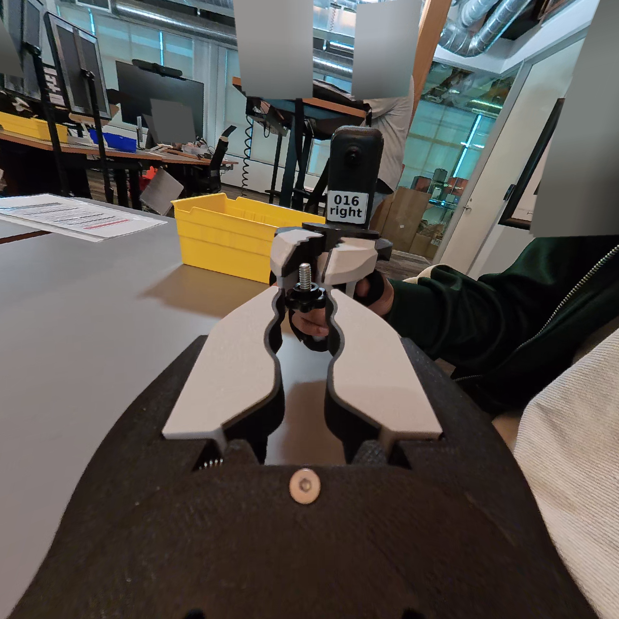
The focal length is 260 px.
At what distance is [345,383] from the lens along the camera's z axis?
76mm

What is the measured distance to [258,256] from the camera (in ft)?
1.394

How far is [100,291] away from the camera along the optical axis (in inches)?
12.96

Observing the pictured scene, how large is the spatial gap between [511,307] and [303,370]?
0.262 m

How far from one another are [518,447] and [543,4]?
4.429m

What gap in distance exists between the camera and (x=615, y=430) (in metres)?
0.187

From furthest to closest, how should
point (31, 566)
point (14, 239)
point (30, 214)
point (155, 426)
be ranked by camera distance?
point (30, 214)
point (14, 239)
point (31, 566)
point (155, 426)

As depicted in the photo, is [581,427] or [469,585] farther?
[581,427]

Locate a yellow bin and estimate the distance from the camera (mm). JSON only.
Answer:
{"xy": [228, 241], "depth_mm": 416}

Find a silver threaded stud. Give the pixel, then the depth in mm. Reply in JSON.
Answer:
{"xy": [305, 276], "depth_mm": 134}

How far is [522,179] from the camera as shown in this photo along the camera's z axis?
0.728 metres

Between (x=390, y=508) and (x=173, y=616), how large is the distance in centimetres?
3.6

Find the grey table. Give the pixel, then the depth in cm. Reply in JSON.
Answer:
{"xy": [83, 318], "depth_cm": 27.8}

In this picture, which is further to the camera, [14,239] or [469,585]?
[14,239]

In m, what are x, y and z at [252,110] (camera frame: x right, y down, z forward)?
(-0.356, -1.248, 1.625)

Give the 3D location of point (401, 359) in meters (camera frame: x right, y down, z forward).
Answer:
(0.030, 0.016, 0.083)

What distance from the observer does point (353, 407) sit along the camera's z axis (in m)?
0.069

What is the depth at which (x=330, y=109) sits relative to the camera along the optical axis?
1423 mm

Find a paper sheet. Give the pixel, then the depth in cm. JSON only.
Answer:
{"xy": [73, 214], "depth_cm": 54.5}

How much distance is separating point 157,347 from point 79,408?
8.3 centimetres

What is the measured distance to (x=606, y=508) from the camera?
0.175 m
